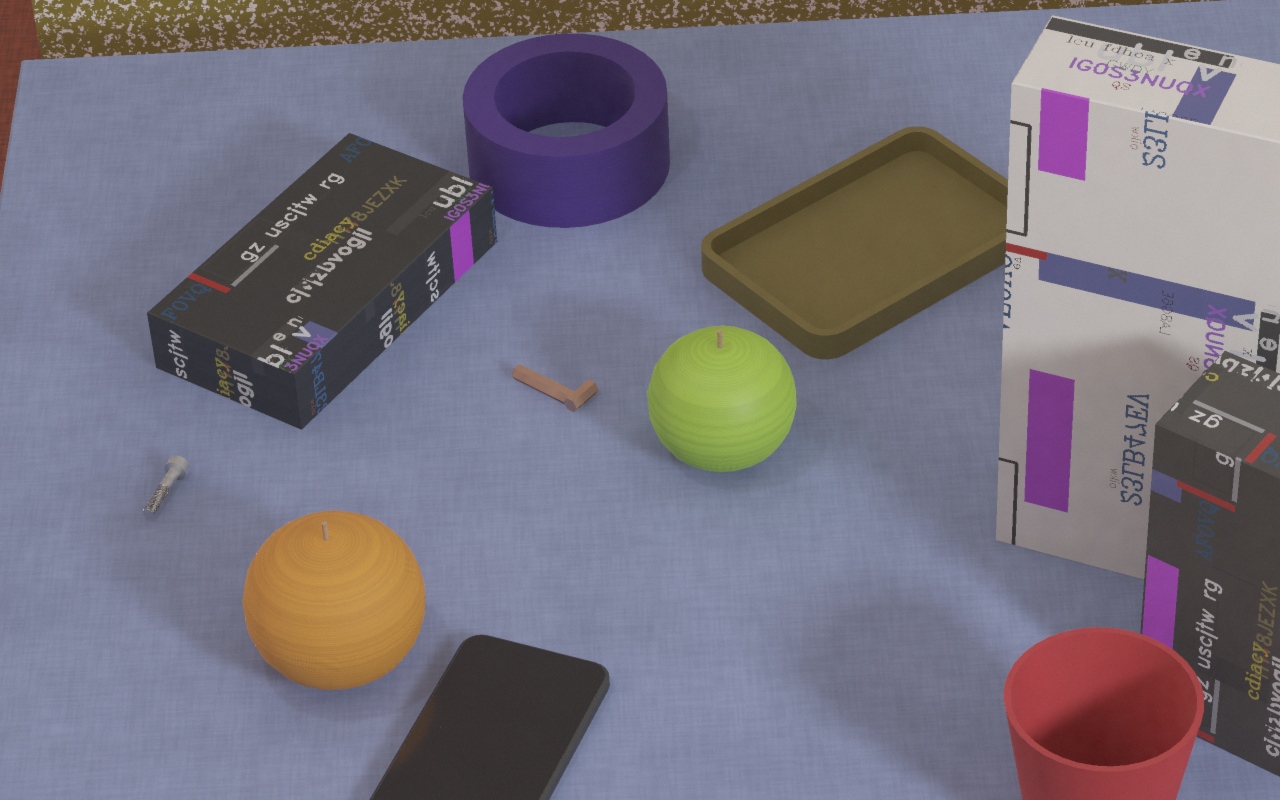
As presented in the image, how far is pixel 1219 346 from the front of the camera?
1.640 m

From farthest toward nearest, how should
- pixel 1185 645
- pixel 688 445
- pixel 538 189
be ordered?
1. pixel 538 189
2. pixel 688 445
3. pixel 1185 645

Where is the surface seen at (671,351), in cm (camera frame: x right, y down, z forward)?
(1.5, -2.4, 179.8)

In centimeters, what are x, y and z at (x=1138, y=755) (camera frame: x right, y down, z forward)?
(22.1, 15.7, 163.7)

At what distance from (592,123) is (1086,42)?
47.6cm

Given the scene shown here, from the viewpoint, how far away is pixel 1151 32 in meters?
2.079

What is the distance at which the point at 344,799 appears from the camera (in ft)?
5.467

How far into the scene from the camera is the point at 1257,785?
5.417ft

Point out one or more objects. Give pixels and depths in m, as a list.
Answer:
- tray [864,242]: 1.944 m
- hex key [556,388]: 1.860 m

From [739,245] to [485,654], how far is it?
0.326 metres

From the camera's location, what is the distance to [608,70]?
2004 millimetres

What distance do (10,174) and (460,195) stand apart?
26.7 centimetres

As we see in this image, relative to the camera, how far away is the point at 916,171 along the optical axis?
198.7 centimetres

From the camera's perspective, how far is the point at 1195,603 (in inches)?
63.89

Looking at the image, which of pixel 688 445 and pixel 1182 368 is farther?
pixel 688 445

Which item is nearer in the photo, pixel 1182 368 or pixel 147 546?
pixel 1182 368

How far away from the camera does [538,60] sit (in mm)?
2005

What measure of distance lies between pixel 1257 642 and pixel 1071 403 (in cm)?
15.3
